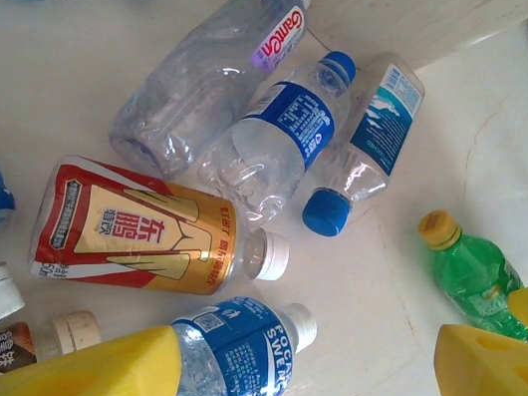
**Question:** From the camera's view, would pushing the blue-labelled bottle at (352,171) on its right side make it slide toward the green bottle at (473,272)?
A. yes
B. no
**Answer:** B

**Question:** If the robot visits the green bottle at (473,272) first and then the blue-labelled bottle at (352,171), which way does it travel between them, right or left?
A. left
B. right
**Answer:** A

